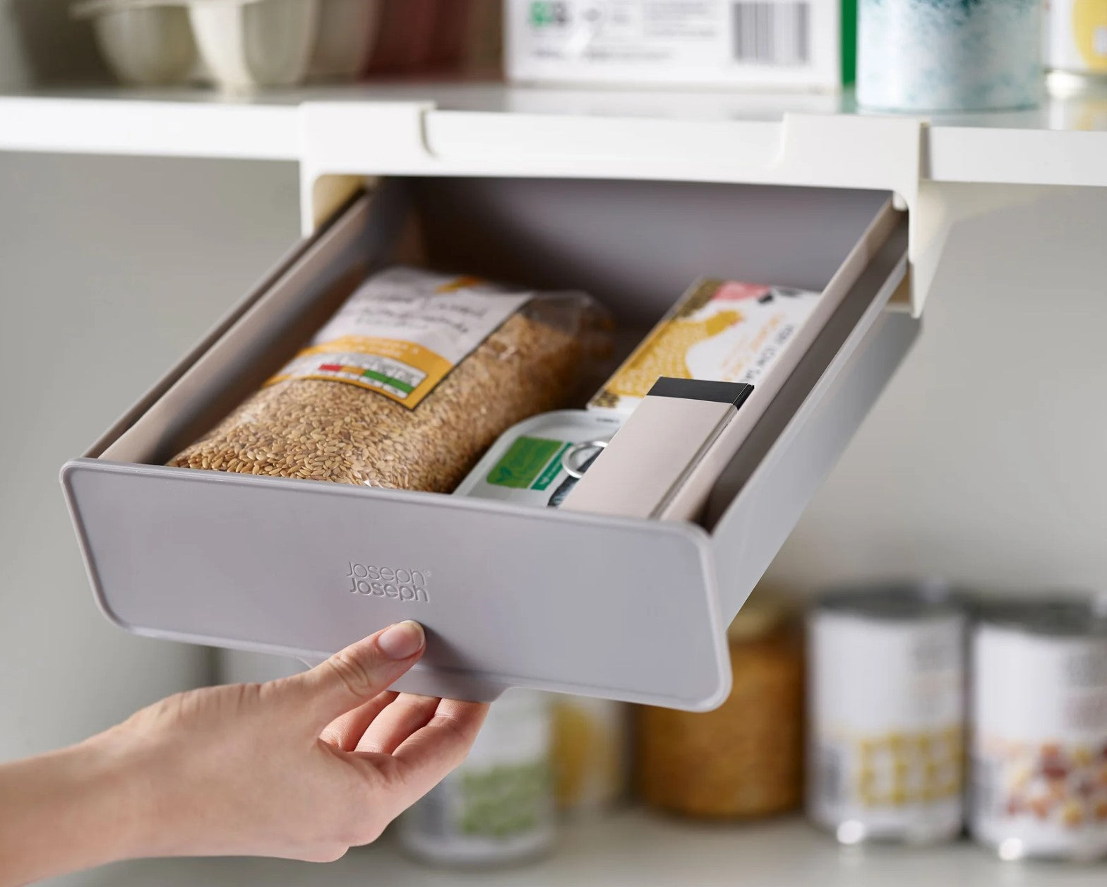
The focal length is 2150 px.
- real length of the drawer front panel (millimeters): 218
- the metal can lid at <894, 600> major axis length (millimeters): 76
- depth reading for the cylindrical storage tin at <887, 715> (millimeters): 1065
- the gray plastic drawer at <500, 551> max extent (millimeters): 298
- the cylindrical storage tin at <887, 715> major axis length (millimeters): 126
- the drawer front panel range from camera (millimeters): 722
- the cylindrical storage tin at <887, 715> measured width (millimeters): 76
